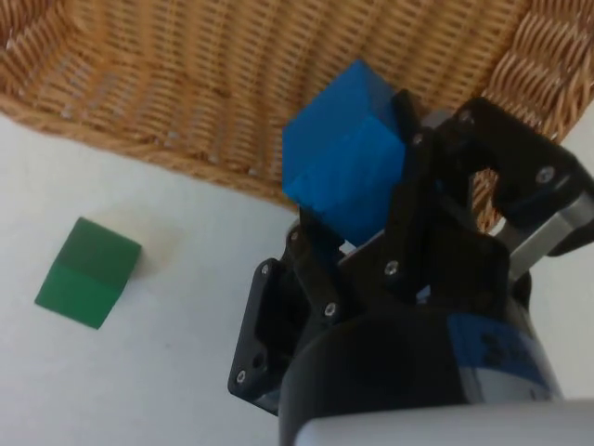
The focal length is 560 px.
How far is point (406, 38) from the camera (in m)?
0.30
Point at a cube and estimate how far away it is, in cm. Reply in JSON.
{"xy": [85, 282], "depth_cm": 38.8}
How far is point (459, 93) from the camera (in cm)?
32.3
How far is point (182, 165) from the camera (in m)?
0.31
